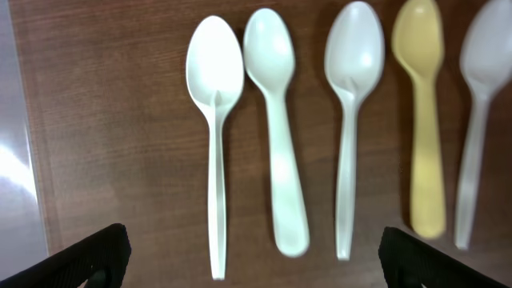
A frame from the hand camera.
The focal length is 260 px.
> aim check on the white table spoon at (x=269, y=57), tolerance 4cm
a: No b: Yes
a: No
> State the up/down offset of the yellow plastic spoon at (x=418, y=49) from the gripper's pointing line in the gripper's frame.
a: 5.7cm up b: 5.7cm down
a: 5.7cm up
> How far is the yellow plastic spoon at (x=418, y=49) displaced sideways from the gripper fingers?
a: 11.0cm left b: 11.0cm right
b: 11.0cm right
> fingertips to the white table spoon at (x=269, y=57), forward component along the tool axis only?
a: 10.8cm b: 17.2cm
a: 10.8cm
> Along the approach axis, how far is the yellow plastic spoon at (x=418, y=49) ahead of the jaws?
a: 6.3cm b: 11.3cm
b: 11.3cm
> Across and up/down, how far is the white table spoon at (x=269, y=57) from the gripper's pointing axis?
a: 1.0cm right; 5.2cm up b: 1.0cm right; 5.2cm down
a: 1.0cm right; 5.2cm up
